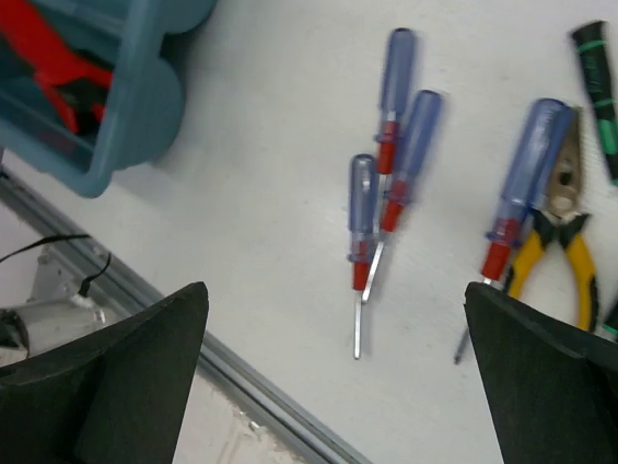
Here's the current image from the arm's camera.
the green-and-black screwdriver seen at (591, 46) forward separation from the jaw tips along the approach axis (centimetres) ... 16.4
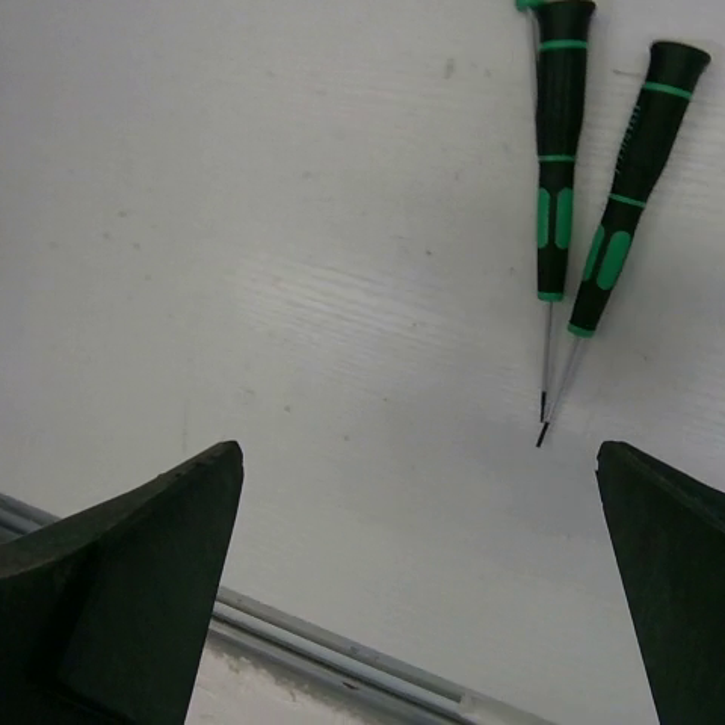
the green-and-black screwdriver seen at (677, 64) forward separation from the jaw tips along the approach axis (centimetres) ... 10.7
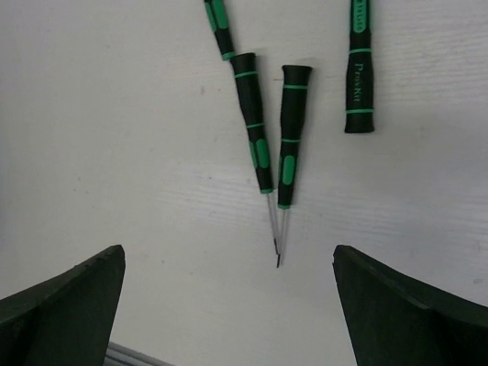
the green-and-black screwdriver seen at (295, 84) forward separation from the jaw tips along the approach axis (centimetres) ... 12.3
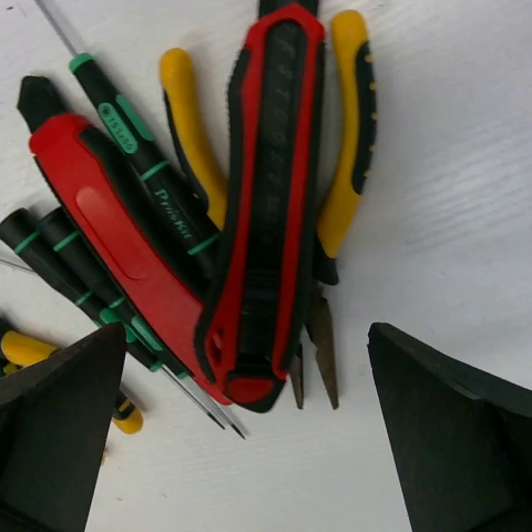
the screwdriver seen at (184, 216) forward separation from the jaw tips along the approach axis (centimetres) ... 4.6
